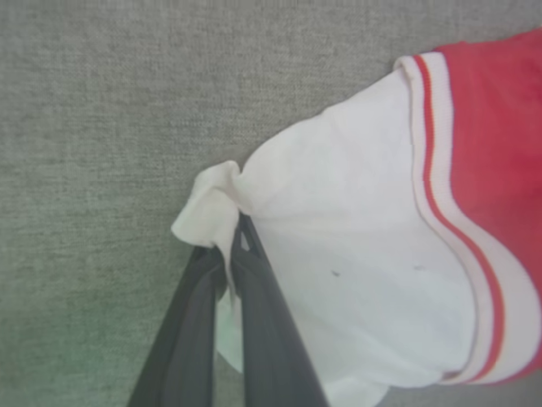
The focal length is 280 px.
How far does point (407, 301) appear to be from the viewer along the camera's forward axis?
0.118 m

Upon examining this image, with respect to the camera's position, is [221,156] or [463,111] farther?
[463,111]

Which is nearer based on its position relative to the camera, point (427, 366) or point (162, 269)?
point (162, 269)

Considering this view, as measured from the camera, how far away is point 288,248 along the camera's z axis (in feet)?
0.338

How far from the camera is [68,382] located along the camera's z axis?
0.089m

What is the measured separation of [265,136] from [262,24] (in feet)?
0.129

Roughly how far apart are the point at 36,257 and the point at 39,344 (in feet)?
0.102

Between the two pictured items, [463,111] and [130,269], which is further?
[463,111]

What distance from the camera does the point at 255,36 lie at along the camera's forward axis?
0.094 m

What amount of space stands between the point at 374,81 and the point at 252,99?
5.0cm

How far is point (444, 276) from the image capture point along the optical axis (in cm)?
12.1

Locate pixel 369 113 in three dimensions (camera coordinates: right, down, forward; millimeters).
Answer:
(38, -35, 110)

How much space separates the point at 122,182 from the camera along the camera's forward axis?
8.5 cm

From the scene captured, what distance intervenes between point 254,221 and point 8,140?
82 millimetres

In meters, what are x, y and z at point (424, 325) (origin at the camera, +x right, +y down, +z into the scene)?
(0.063, 0.050, 0.119)

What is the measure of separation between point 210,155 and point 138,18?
0.050 meters

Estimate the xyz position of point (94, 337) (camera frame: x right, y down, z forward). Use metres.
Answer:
(-0.061, 0.047, 0.090)

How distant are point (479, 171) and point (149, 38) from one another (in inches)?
5.68

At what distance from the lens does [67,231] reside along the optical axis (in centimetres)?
8.2

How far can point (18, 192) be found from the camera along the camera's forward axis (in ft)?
0.250

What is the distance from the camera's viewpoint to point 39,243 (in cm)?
8.0
